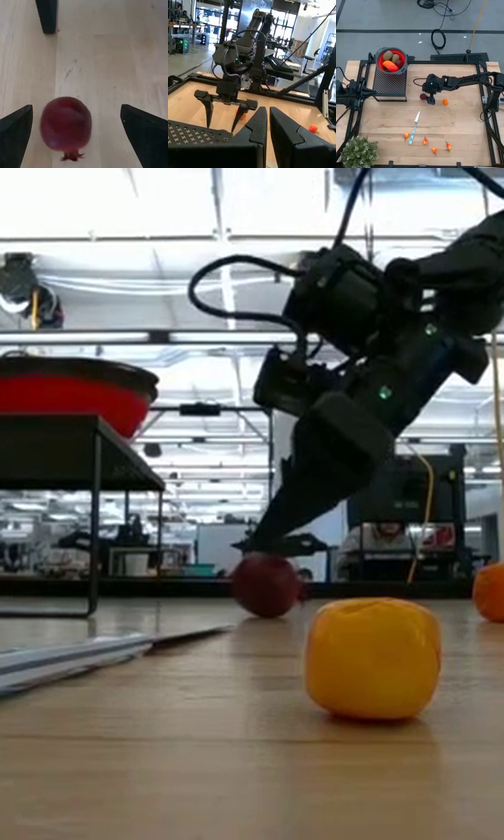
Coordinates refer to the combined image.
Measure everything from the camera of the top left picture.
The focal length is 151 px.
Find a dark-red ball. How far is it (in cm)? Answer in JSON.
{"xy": [66, 124], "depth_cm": 12.0}
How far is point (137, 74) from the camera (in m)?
0.17
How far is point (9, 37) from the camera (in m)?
0.20
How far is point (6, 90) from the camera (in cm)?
17.1
